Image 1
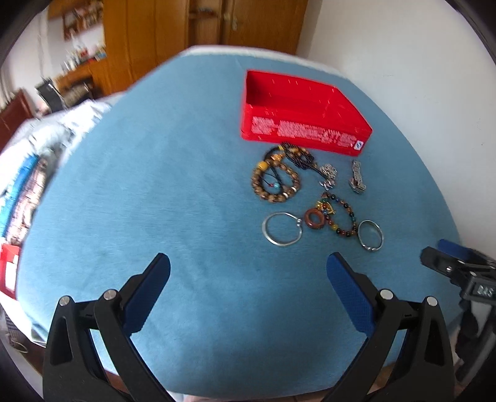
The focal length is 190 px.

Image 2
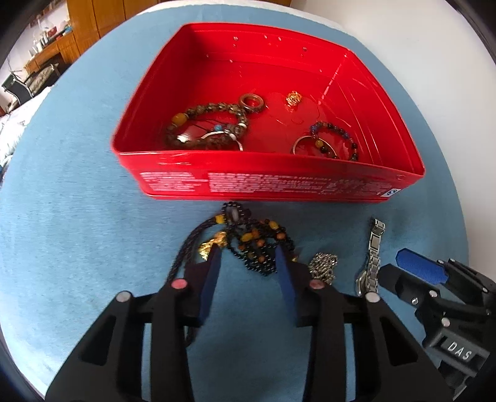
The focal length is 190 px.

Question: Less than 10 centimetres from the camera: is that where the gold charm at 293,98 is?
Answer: No

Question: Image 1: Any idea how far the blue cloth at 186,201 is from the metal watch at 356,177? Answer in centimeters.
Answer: That's roughly 29.1 centimetres.

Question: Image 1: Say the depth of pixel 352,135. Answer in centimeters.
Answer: About 31.2 centimetres from the camera.

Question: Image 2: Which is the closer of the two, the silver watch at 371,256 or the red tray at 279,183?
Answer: The red tray, by the look of it.

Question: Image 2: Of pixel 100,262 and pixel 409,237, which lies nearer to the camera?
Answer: That's pixel 100,262.

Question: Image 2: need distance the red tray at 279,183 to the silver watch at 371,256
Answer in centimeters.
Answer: It's about 11.7 centimetres.

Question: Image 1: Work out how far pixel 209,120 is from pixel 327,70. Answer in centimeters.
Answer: About 103.7 centimetres.

